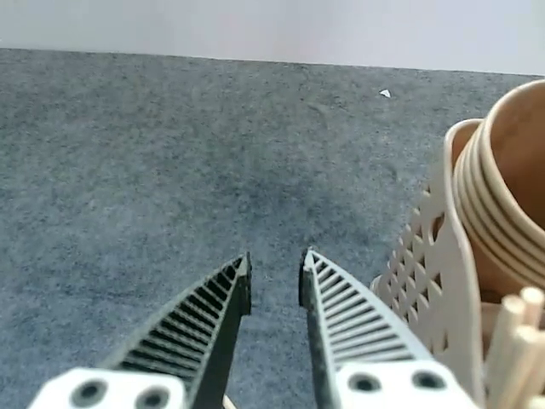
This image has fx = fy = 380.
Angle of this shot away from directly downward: 35°
